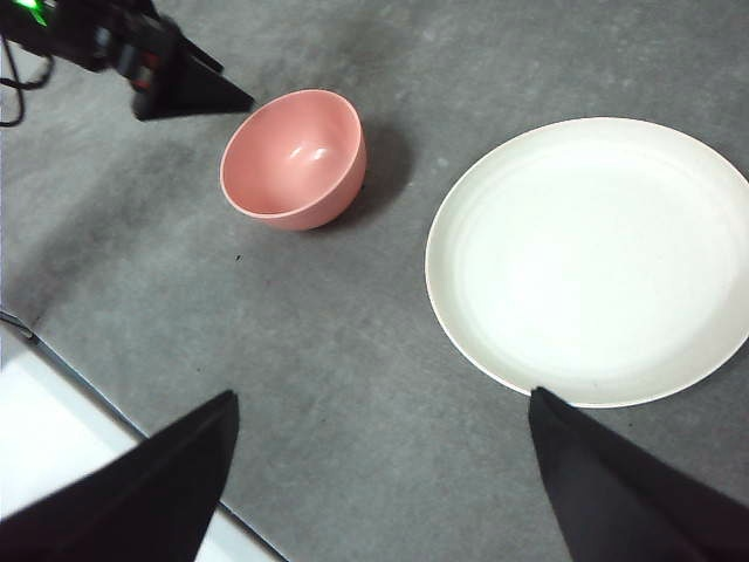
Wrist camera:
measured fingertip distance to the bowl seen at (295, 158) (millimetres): 371
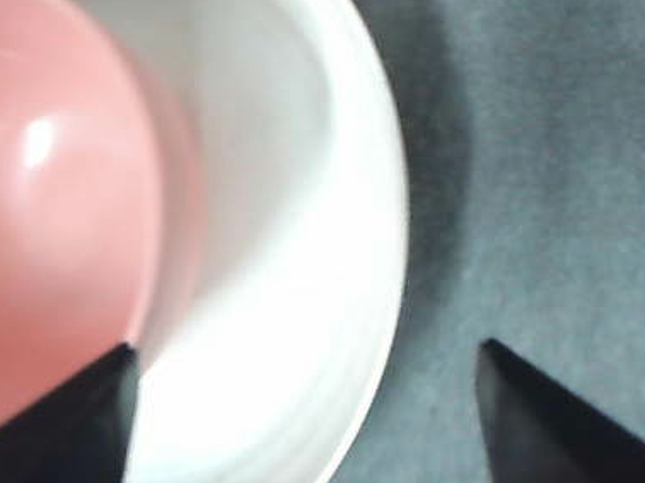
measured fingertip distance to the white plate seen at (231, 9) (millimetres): 125
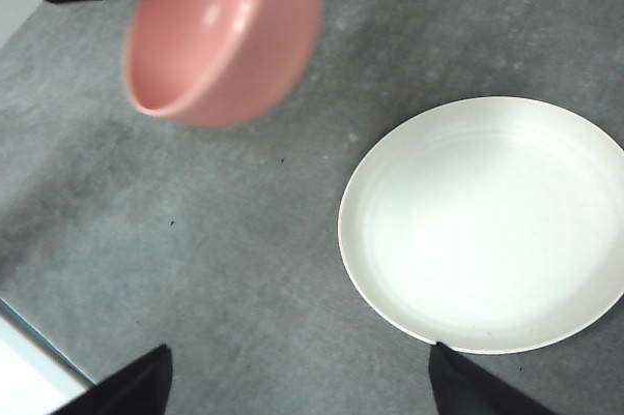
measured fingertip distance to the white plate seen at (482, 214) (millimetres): 266
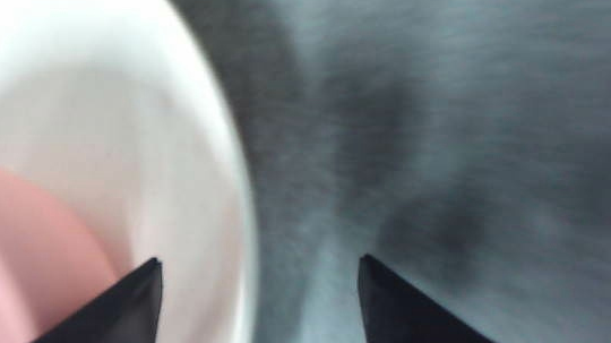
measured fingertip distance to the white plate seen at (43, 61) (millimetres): 98
